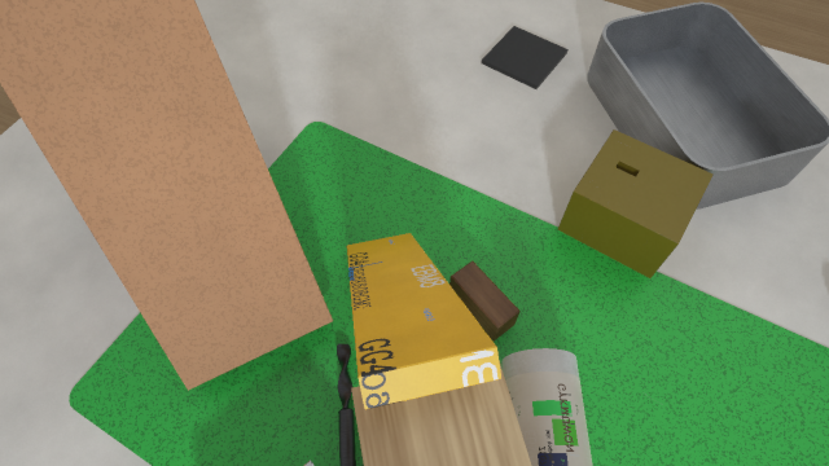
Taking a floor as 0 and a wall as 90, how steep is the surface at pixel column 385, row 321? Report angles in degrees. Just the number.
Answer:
48
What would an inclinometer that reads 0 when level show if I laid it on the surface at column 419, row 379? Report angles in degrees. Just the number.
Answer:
42
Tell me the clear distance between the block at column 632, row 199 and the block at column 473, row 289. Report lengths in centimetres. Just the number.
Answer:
9
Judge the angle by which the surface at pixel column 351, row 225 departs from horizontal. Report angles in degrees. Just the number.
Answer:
0
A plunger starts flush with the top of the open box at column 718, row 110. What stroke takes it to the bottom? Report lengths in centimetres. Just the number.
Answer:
5
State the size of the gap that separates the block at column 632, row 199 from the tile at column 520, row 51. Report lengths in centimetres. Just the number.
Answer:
11
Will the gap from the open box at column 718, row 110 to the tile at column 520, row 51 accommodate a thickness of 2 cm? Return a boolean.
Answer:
true
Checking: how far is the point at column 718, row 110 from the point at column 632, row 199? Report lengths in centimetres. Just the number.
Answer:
20
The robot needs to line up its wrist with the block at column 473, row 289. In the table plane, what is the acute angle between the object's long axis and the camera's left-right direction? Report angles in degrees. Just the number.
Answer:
52
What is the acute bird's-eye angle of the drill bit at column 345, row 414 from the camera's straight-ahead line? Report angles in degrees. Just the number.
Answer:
5
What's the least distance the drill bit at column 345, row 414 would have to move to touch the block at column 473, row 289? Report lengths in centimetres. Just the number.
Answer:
9
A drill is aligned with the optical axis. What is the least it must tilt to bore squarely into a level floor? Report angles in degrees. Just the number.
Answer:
31
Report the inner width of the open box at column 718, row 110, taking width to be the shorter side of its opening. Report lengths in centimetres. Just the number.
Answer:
13
